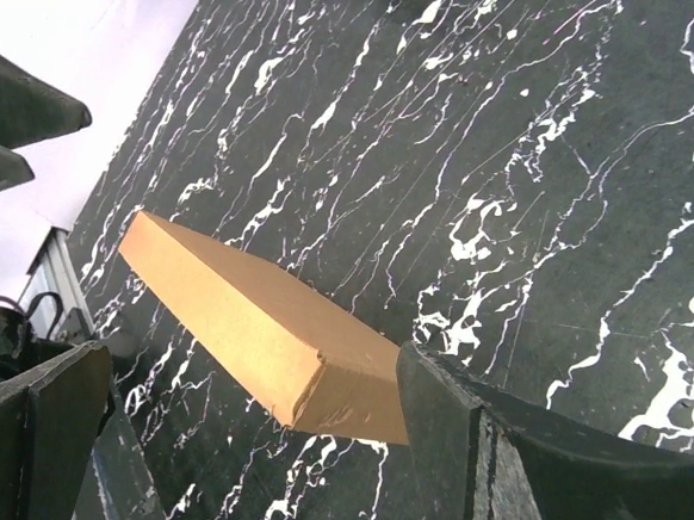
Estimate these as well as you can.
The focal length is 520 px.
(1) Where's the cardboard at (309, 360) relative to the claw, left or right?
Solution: Right
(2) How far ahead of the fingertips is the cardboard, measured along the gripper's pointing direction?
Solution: 23 millimetres
